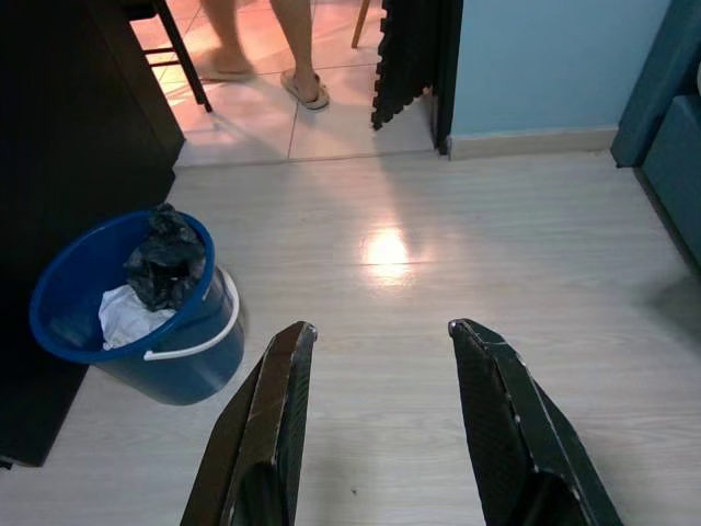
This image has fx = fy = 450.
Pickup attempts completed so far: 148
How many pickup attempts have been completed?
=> 148 attempts
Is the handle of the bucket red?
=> No, the bucket's handle is white.
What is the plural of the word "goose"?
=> Geese
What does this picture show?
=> A gripper's two dark jaws point over a pale floor with a blue bucket on the left and a person's legs in the doorway beyond.
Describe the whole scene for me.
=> The view looks down at a light, wood-look floor, with two black gripper jaws reaching in from the bottom. A blue bucket holding a black plastic bag and something white stands beside a dark piece of furniture on the left. At the top, a doorway opens onto a tiled area lit in a warm colour, where someone is standing in sandals.
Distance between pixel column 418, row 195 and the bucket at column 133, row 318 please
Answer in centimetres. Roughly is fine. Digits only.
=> 70
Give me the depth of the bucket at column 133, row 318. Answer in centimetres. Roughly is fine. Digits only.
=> 81
